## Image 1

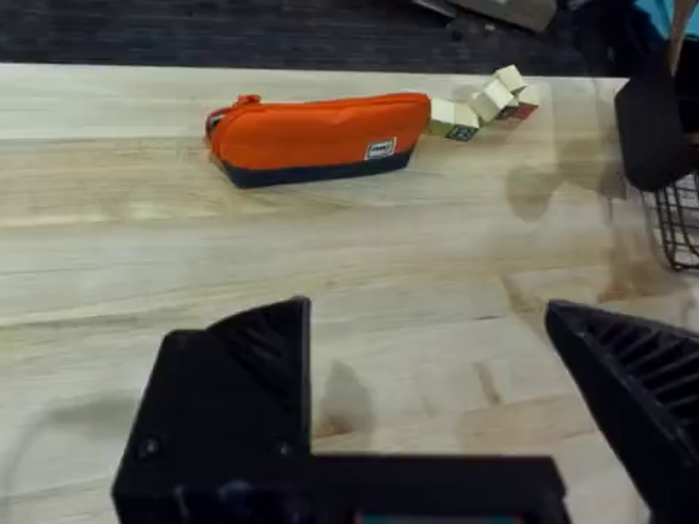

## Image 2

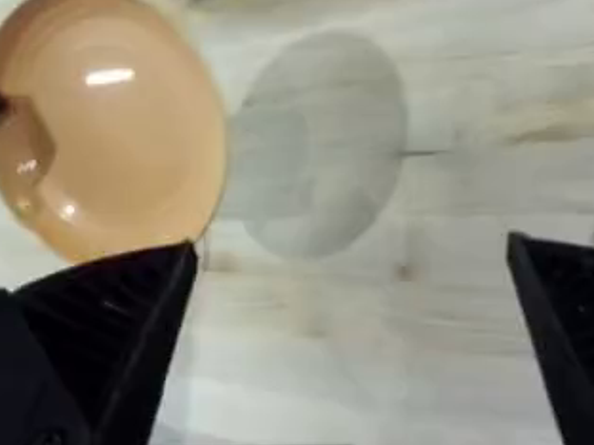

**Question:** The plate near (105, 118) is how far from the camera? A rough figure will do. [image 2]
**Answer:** approximately 426 mm

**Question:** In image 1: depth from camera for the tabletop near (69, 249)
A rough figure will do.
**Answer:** approximately 473 mm

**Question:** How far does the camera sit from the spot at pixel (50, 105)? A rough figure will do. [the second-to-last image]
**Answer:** approximately 514 mm

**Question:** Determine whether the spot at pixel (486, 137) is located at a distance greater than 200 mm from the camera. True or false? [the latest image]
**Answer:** true

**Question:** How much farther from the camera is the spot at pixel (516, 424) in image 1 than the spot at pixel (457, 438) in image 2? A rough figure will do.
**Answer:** 97 mm

